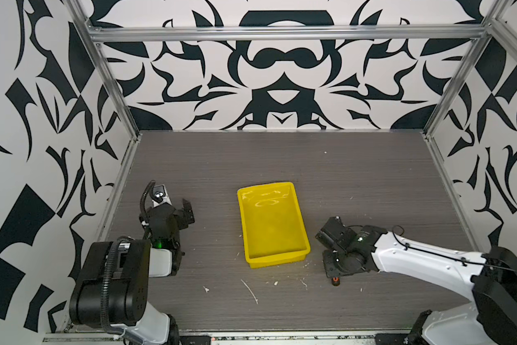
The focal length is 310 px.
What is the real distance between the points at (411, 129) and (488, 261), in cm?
89.3
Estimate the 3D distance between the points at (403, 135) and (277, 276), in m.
0.76
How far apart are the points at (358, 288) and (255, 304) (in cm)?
28.4
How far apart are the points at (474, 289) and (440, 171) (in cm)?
83.1
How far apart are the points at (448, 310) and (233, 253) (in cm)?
55.4
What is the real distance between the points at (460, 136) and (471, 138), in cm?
5.8
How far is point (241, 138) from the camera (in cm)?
126.6
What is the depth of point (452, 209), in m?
1.03
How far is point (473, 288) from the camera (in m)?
0.44
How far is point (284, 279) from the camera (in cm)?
87.2
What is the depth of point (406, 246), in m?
0.56
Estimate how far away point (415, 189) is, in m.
1.06
